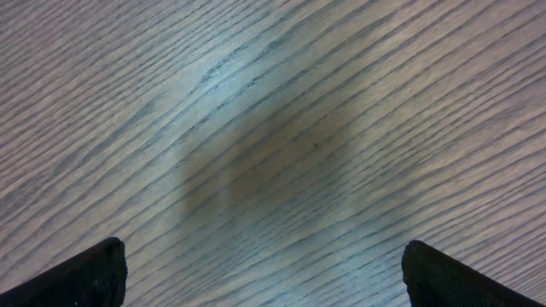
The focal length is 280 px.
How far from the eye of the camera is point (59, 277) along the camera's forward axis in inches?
2.58

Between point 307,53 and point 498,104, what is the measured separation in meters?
0.122

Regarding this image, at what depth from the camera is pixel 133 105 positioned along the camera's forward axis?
165 millimetres

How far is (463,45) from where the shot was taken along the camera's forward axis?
0.535 ft

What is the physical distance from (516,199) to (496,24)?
11.1 cm

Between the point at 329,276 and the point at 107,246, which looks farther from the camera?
the point at 329,276

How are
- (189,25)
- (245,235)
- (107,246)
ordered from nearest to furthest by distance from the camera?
(107,246), (189,25), (245,235)

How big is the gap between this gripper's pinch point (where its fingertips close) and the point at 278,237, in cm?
8.7

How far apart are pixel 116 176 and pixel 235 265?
0.095 meters

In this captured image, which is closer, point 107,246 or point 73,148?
point 107,246

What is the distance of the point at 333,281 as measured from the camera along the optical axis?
0.607ft

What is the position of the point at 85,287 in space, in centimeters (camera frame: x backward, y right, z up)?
(-7.4, -5.0, -3.6)

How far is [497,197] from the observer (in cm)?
17.8

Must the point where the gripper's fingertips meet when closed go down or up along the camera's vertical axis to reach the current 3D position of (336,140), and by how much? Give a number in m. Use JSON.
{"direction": "up", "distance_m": 0.042}

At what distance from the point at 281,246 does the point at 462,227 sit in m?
0.120

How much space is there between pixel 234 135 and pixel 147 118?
0.174 ft

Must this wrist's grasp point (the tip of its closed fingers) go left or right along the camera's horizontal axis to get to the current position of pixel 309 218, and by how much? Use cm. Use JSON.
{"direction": "right", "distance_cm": 2.5}

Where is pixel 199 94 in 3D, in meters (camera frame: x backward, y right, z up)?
(-0.164, -0.042, 0.035)

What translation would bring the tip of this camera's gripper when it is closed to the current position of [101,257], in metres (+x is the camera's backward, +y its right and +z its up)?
(0.015, -0.049, 0.004)

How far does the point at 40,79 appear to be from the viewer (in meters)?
0.161

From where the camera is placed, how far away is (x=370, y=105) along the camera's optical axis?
0.167 metres

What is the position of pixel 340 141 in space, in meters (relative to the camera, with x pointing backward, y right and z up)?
(-0.170, 0.043, 0.006)

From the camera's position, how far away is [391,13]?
16.0 centimetres

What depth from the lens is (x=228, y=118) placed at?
16.7cm

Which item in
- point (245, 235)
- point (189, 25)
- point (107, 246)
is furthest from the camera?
point (245, 235)

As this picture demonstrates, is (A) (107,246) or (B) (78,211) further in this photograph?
(B) (78,211)

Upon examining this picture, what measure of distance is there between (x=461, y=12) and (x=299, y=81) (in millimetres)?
103
